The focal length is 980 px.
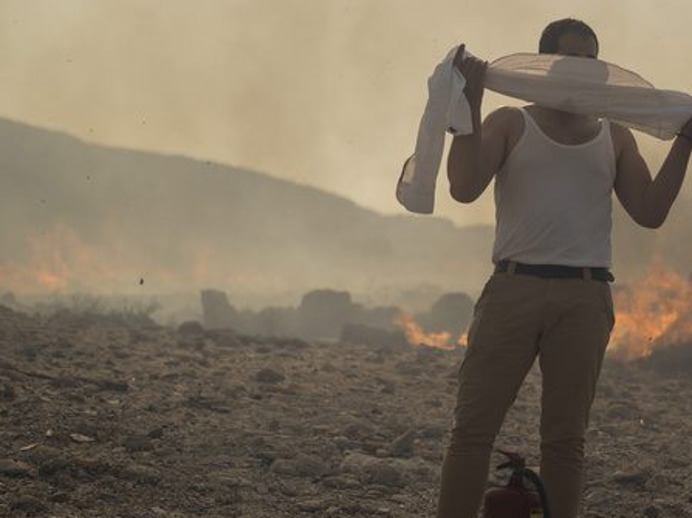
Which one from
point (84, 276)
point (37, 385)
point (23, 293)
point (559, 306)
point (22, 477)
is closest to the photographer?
point (559, 306)

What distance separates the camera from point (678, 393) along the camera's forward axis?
10.5 meters

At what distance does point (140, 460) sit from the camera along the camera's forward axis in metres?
6.16

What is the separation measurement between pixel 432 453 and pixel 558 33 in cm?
379

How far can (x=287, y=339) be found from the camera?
12.7 m

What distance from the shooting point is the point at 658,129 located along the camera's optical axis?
4.17 meters

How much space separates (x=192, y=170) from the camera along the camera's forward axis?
65.8 m

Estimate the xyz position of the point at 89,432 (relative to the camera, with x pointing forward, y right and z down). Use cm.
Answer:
(669, -162, 112)

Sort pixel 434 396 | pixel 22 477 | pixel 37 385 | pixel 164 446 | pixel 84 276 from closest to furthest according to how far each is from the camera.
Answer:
1. pixel 22 477
2. pixel 164 446
3. pixel 37 385
4. pixel 434 396
5. pixel 84 276

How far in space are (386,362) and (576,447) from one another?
757 cm

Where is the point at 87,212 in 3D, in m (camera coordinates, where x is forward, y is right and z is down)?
(54.42, -13.35, -2.47)

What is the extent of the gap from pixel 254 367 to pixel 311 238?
61.2 m

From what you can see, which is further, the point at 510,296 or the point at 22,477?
the point at 22,477

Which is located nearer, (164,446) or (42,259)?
(164,446)

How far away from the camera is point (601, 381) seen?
11.3m

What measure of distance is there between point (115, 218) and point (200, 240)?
22.1ft

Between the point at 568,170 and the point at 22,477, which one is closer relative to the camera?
the point at 568,170

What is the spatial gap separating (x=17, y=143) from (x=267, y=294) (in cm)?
1511

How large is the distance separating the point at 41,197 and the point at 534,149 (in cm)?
4911

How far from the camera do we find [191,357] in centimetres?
1020

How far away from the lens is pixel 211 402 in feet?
26.2

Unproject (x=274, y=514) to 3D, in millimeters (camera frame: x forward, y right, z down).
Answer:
(5409, -365, 1373)

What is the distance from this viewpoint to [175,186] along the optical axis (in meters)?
63.1
